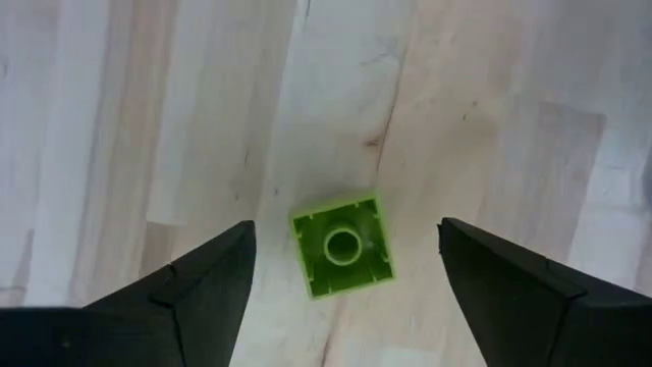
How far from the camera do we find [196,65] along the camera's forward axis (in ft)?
0.427

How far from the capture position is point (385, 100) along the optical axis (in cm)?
13.3

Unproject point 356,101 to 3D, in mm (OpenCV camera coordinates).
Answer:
(12, -32, 133)

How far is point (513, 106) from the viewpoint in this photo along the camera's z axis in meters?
0.135

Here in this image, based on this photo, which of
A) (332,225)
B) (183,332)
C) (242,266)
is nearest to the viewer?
(183,332)

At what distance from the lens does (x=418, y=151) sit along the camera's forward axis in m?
0.136

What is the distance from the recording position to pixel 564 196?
139 millimetres

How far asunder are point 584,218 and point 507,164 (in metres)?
0.042

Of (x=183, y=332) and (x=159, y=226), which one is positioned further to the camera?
(x=159, y=226)

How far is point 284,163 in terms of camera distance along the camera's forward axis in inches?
5.32

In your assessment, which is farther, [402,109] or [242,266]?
[402,109]

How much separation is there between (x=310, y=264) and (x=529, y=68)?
0.116 metres

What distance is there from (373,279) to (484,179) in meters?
0.063

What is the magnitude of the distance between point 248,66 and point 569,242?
153 millimetres

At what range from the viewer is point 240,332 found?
14.3cm

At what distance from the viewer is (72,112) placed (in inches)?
5.17

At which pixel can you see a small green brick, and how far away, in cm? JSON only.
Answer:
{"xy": [341, 248], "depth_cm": 12.1}

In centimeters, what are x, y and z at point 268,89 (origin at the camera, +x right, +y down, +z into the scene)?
(-2.2, -3.7, 13.2)
